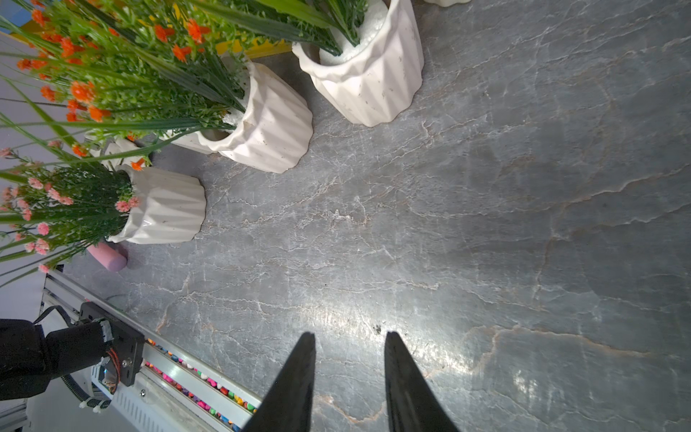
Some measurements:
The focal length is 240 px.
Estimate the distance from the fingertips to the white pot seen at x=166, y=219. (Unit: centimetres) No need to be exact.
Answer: Approximately 29 centimetres.
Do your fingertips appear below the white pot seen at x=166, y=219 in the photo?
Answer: Yes.
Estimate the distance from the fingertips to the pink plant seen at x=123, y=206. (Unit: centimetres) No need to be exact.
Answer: Approximately 26 centimetres.
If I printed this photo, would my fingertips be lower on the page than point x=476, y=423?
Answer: No.
